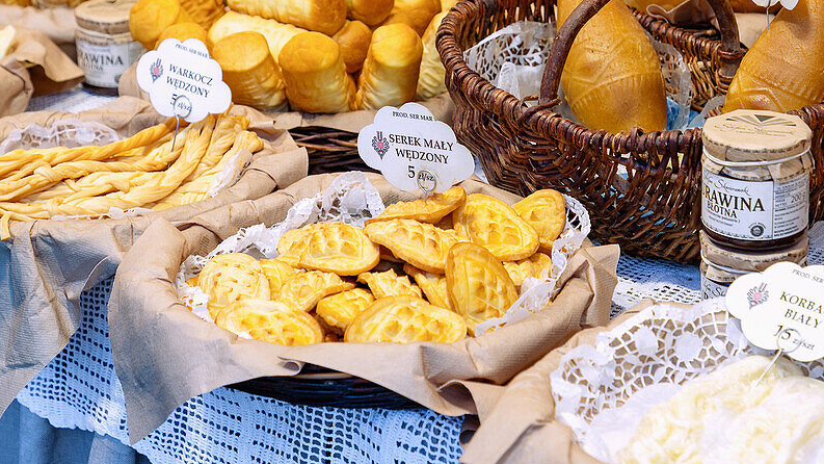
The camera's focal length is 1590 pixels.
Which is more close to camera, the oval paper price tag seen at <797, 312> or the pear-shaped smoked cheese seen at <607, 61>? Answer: The oval paper price tag
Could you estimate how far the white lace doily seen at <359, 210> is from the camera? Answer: 1.38 m
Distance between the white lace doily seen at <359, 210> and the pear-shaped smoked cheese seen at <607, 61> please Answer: 0.26 m
